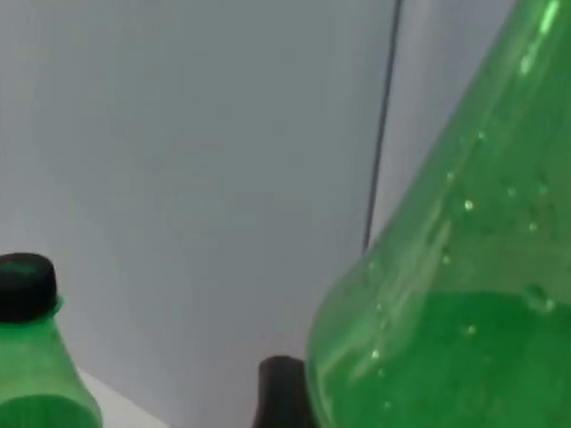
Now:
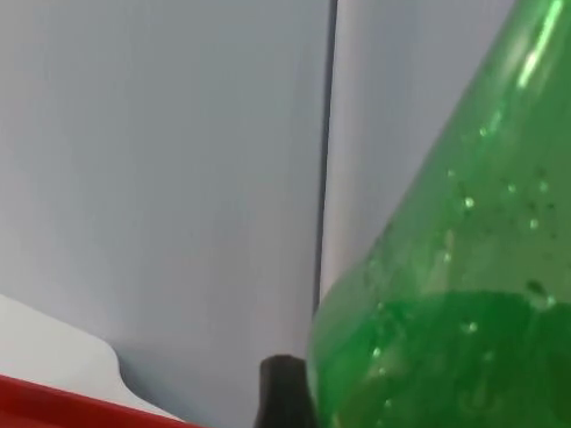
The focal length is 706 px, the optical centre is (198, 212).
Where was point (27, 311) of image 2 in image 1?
[110, 395]
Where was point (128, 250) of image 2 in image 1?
[198, 374]
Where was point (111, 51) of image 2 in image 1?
[196, 237]
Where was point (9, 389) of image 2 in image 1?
out of view
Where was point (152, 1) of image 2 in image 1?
[232, 215]
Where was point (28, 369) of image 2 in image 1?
out of view
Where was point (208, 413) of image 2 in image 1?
out of view
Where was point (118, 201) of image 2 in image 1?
[192, 339]
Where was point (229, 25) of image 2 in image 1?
[290, 249]
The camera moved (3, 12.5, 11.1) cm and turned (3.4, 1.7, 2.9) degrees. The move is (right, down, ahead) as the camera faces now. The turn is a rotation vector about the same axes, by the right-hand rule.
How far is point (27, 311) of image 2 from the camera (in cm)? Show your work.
Same point in image 1: (110, 395)
Lens distortion: small
Without the rotation = (110, 395) rotated by (-3.4, -1.7, -2.9) degrees = (98, 446)
Parallax in y = 446 - 311 = 135 px
Pixels from centre = 446 - 212 = 234 px
Depth = (focal length · move down - pixels from centre · move ahead) / parallax = (706 · 12.5 - 234 · 11.1) / 135 = (8825 - 2597.4) / 135 = 6227.6 / 135 = 46.1 cm
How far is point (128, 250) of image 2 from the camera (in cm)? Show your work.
Same point in image 1: (198, 374)
Lens distortion: small
Without the rotation = (198, 374) rotated by (-3.4, -1.7, -2.9) degrees = (186, 419)
Parallax in y = 419 - 250 = 169 px
Pixels from centre = 419 - 212 = 207 px
Depth = (focal length · move down - pixels from centre · move ahead) / parallax = (706 · 12.5 - 207 · 11.1) / 169 = (8825 - 2297.7) / 169 = 6527.3 / 169 = 38.6 cm
